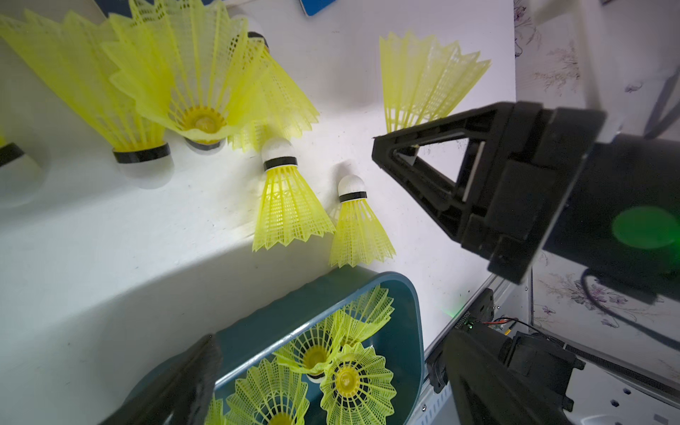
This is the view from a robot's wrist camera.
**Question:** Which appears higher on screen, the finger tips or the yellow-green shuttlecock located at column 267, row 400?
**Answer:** The finger tips.

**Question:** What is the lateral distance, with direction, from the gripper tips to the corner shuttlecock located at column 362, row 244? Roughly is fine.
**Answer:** 23 mm right.

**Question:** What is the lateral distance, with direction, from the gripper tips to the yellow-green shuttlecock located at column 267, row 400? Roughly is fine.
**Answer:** 61 mm left.

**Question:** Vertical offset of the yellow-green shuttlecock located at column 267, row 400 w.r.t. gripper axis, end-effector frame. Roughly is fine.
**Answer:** 150 mm down.

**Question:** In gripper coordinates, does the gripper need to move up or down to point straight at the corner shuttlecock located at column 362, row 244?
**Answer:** Down.

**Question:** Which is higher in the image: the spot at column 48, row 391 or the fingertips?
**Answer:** The fingertips.

